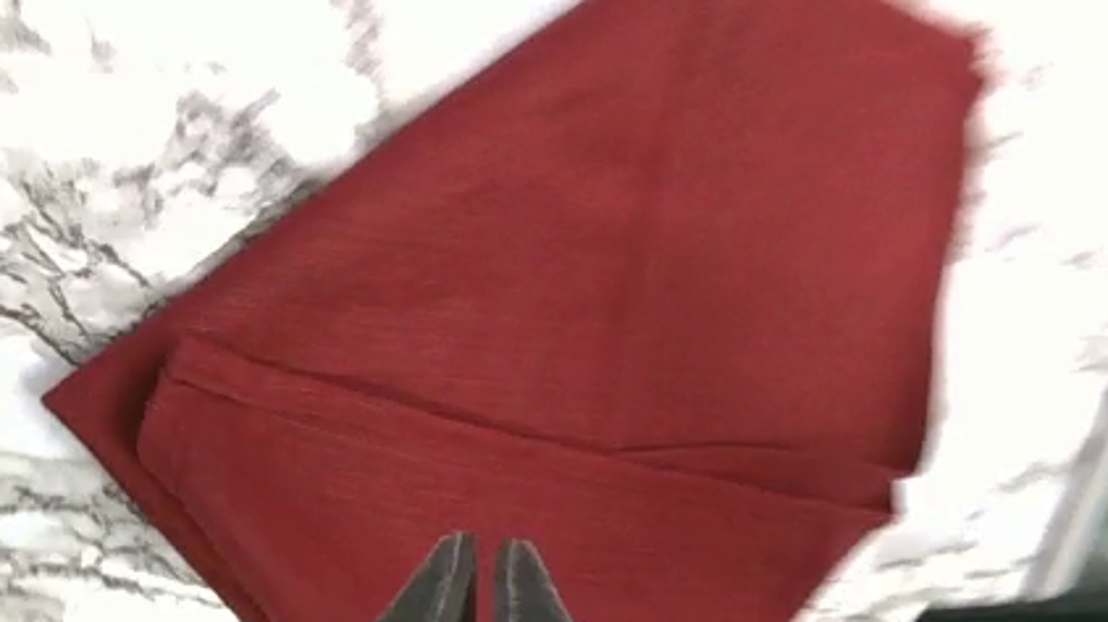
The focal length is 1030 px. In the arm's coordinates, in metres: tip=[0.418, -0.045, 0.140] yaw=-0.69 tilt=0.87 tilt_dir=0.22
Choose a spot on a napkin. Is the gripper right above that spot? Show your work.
Napkin: at (607, 316)
Where the gripper would land: (211, 422)
Gap right in the picture ≈ 0.125 m
Gap up in the picture ≈ 0.015 m
Picture right, in the arm's axes = (cos(yaw), sin(yaw)) = (cos(-0.69), sin(-0.69)) = (0.771, -0.637)
Picture up, in the arm's axes = (-sin(yaw), cos(yaw)) = (0.637, 0.771)
Move = gap right * picture right + gap up * picture up = 0.125 * (0.771, -0.637) + 0.015 * (0.637, 0.771) = (0.106, -0.068) m
New position = tip + move = (0.418, -0.045) + (0.106, -0.068) = (0.524, -0.113) m
Length of the move = sqrt(0.106^2 + (-0.068)^2) = 0.126 m
Lined up (within 0.02 m)? 0.126 >= 0.02, so no
